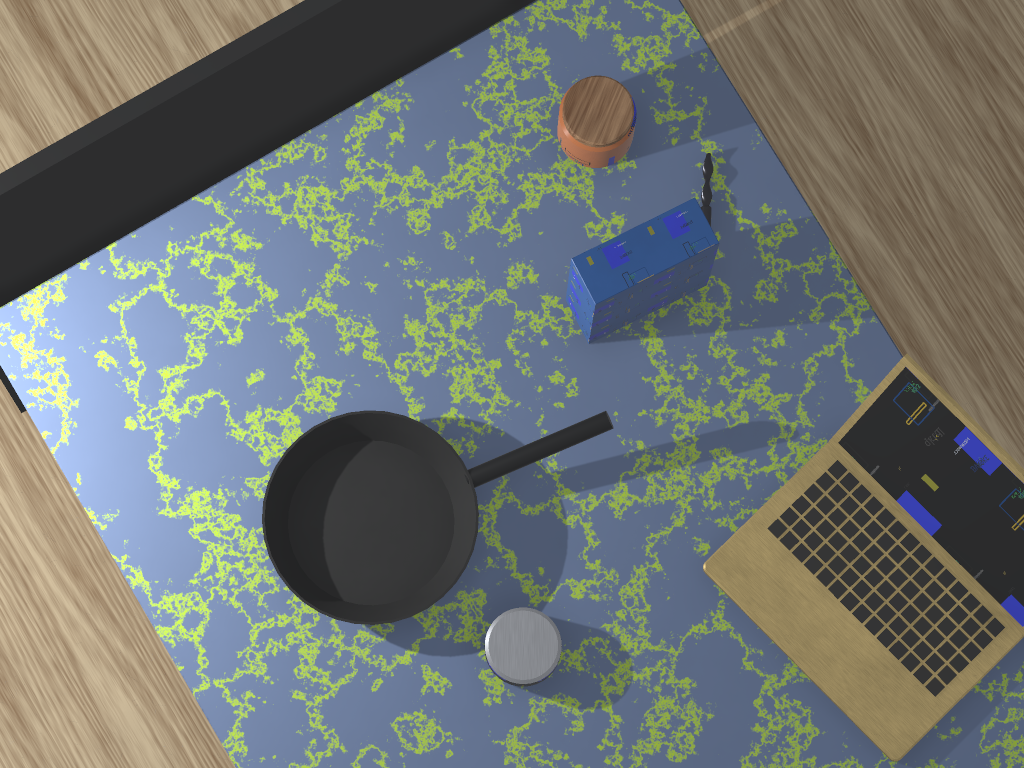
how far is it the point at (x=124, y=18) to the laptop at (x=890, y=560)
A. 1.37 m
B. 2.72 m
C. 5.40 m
A.
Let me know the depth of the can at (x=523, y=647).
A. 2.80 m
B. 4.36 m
B.
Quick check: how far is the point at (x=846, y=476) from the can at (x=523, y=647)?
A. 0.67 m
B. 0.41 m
B.
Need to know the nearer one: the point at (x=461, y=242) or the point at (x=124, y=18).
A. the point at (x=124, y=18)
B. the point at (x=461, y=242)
B.
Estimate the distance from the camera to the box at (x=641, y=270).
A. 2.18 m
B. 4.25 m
B.
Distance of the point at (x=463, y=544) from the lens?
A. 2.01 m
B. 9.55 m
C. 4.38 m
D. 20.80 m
C.
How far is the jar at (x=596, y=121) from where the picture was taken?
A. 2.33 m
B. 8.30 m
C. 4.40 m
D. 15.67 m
C.
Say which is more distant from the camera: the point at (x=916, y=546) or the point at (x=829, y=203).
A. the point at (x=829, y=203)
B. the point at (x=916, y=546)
A.
